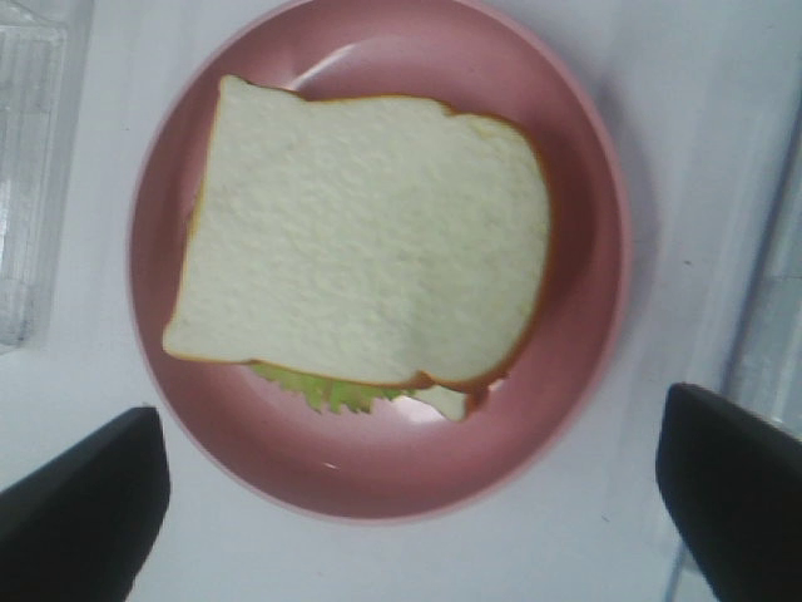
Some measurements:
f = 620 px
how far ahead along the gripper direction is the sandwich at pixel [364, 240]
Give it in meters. 0.111 meters.
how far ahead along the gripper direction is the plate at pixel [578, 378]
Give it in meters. 0.092 meters.
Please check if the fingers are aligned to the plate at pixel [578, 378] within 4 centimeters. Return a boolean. false
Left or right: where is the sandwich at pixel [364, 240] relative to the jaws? My answer: left.
